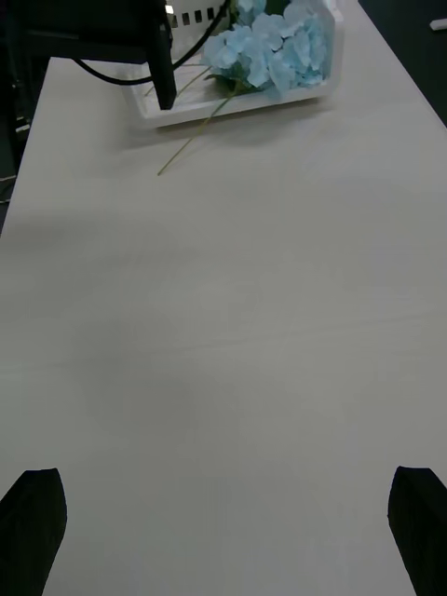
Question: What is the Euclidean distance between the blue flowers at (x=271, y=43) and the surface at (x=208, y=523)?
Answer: approximately 64.4 centimetres

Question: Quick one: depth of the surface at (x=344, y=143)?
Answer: approximately 58.6 centimetres

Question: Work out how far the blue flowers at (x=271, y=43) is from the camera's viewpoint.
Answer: approximately 55.3 centimetres

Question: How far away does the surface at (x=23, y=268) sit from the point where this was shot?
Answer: approximately 52.0 centimetres

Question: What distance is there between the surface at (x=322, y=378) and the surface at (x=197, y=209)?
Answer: approximately 30.0 centimetres

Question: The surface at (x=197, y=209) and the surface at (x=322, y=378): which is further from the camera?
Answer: the surface at (x=197, y=209)

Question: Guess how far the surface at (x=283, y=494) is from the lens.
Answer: approximately 34.3 centimetres

